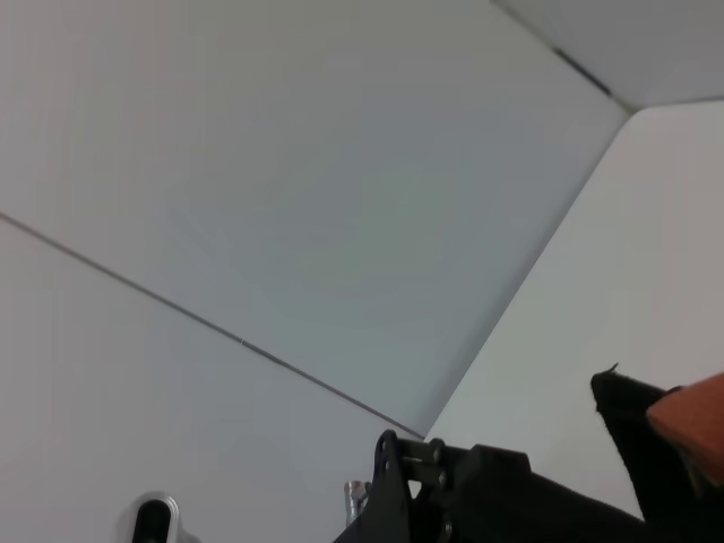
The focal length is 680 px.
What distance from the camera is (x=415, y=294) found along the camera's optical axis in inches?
26.31

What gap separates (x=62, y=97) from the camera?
54.4cm

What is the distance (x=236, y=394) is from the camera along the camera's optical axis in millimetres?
637

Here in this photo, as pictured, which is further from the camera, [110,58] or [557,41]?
[557,41]

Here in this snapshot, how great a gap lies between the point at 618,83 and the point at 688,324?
0.287m

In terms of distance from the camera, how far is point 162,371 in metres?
0.613

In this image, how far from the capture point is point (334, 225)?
2.065 feet

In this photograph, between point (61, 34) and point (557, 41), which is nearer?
point (61, 34)

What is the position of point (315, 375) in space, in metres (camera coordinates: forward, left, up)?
(0.657, 0.052, -0.098)

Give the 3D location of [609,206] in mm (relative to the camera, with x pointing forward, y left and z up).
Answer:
(636, -221, 62)

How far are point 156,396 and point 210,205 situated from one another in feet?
0.586

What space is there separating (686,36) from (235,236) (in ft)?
1.321

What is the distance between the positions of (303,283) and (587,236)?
0.877 feet

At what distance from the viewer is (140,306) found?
59.5 centimetres

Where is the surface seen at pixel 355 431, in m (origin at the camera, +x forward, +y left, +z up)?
(0.682, 0.014, -0.158)

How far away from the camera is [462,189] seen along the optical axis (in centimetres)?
65.8

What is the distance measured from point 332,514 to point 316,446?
7.8cm

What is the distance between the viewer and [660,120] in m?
0.642

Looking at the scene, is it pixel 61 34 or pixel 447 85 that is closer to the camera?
pixel 61 34

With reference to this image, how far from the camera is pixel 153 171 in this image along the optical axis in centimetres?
57.5

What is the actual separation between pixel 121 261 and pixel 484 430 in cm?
34.9
